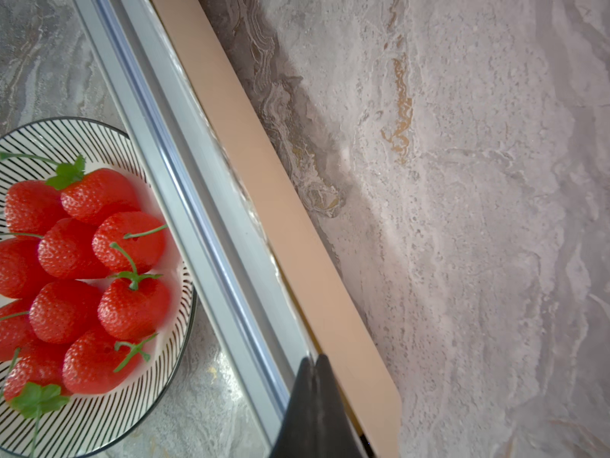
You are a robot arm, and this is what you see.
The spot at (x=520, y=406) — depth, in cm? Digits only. 16
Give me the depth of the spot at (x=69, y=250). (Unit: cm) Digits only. 17
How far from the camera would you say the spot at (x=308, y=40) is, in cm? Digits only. 19
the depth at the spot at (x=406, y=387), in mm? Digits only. 169
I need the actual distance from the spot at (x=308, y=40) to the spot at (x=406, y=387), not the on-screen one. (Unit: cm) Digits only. 24
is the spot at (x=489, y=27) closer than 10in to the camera Yes.
